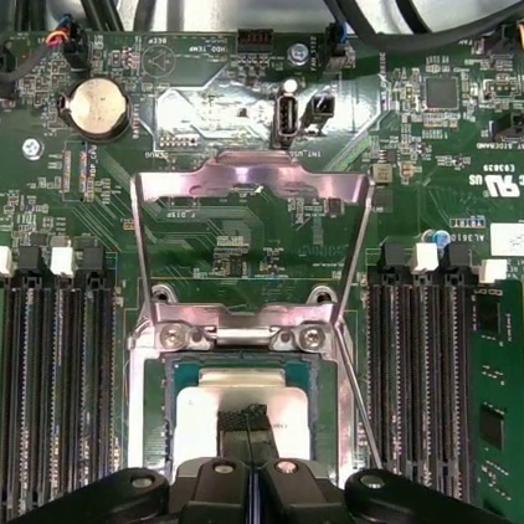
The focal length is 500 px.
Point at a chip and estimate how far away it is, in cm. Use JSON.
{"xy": [440, 88], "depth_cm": 17.7}
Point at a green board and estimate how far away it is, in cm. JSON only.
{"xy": [415, 114], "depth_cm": 17.6}
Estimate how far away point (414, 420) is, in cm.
16.4
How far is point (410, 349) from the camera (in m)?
0.166
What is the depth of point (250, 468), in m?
0.117
